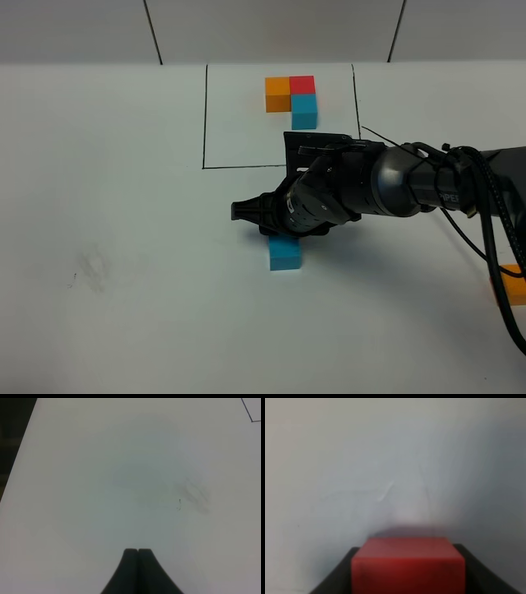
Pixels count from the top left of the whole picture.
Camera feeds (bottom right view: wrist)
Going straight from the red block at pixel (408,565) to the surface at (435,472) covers 5.1cm.
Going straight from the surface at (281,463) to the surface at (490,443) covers 11.5cm.
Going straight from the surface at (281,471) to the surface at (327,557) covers 5.6cm.
